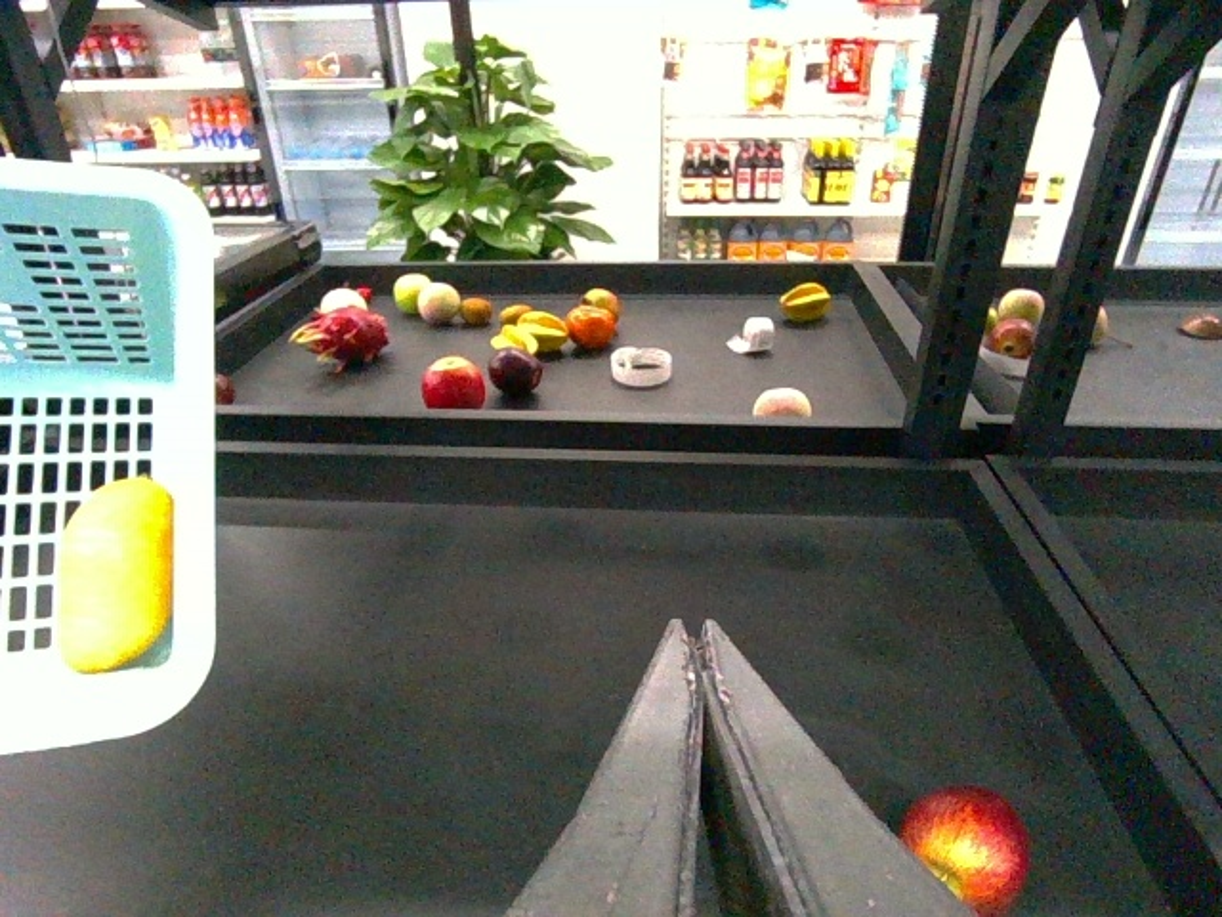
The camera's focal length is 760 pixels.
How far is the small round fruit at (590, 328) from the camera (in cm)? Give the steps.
Real size ≈ 8.4 cm
Edge pixels: (568, 328), (615, 328)
Size in the image = 615 − 568 = 47 px
Distance = focal length × real size ÷ size in the image = 760 × 8.4 ÷ 47 = 135.8 cm
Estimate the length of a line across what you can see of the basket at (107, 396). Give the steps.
Real size ≈ 27.9 cm
Edge pixels: (107, 169), (107, 738)
Size in the image = 738 − 169 = 569 px
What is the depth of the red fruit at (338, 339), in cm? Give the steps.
Real size ≈ 13.7 cm
Edge pixels: (306, 347), (386, 329)
Size in the image = √((386 − 306)² + (347 − 329)²) = 82 px
Distance = focal length × real size ÷ size in the image = 760 × 13.7 ÷ 82 = 127.0 cm
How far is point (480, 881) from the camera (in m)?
0.527
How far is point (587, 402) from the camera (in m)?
1.161
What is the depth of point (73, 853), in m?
0.549
